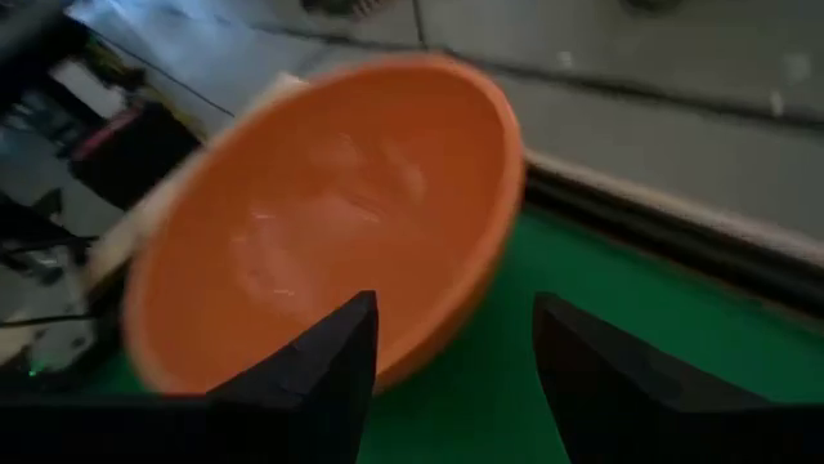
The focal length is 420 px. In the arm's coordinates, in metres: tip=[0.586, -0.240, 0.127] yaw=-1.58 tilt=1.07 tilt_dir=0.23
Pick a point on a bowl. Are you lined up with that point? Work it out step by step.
Bowl: pixel (350, 197)
Going straight down, the gripper lands at: (539, 417)
Error right in the picture: about -0.087 m
Error up in the picture: about 0.129 m
Picture right, in the arm's axes = (cos(yaw), sin(yaw)) = (cos(-1.58), sin(-1.58)) = (-0.009, -1.000)
Picture up, in the arm's axes = (-sin(yaw), cos(yaw)) = (1.000, -0.009)
Move = error right * picture right + error up * picture up = -0.087 * (-0.009, -1.000) + 0.129 * (1.000, -0.009) = (0.130, 0.086) m
Target = tip + move = (0.586, -0.240) + (0.130, 0.086) = (0.716, -0.154) m
Distance to move = sqrt(0.130^2 + 0.086^2) = 0.156 m
Lined up (within 0.02 m)? 0.156 >= 0.02, so no
